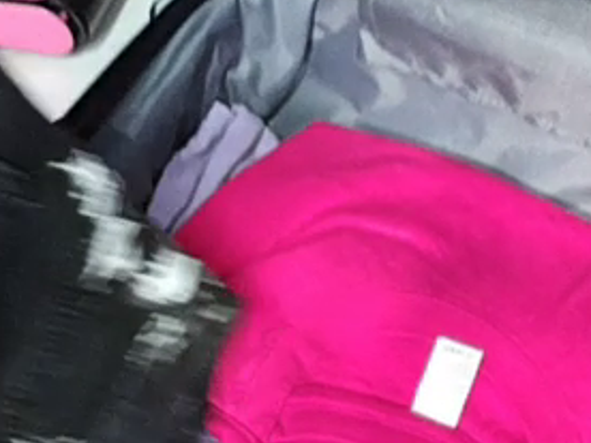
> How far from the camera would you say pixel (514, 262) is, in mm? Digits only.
391
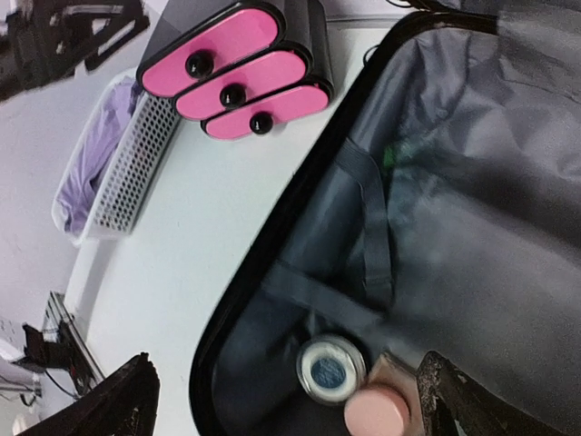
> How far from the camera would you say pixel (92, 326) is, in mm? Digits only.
529
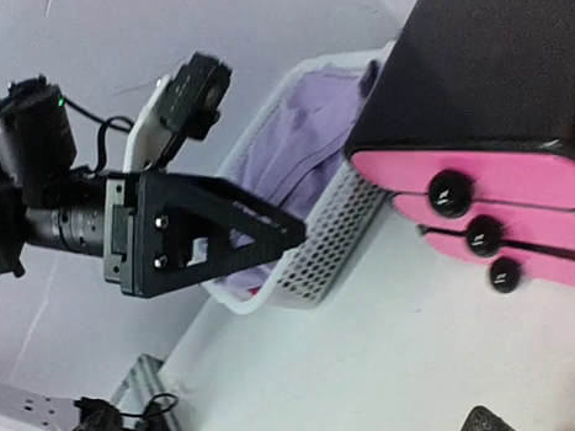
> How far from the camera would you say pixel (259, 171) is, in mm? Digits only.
566
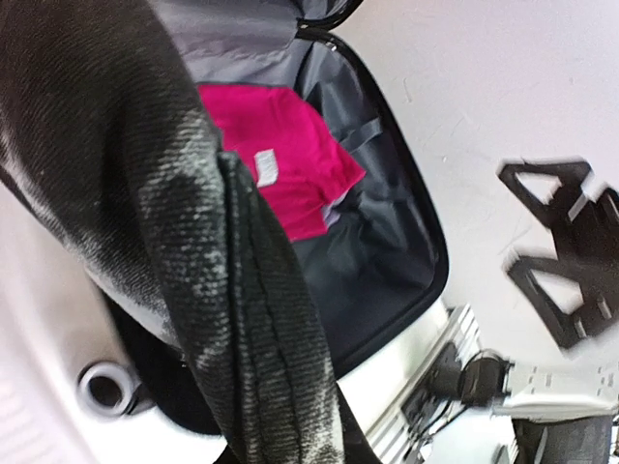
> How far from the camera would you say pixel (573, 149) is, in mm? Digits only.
383
